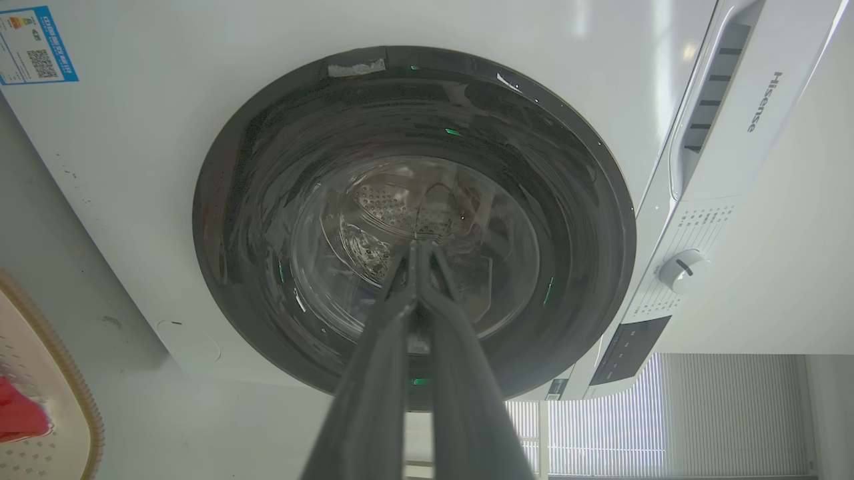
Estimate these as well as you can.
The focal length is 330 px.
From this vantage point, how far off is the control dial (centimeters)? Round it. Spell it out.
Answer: forty centimetres
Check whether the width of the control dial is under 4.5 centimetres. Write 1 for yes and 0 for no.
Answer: 0
